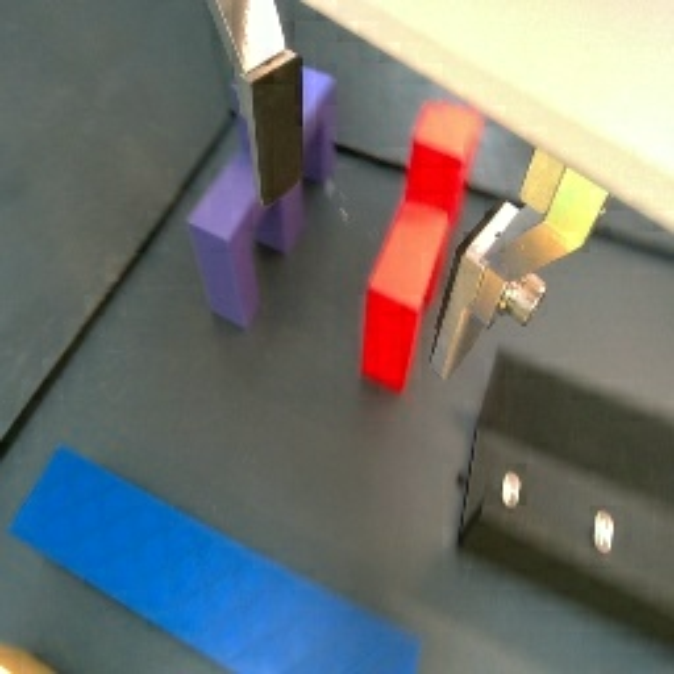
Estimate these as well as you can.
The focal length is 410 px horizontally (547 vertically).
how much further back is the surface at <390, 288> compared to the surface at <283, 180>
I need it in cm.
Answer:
Around 4.5 cm, I think.
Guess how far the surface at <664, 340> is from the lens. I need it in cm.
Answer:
Roughly 29.5 cm.
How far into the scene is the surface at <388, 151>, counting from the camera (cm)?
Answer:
Around 37.6 cm.
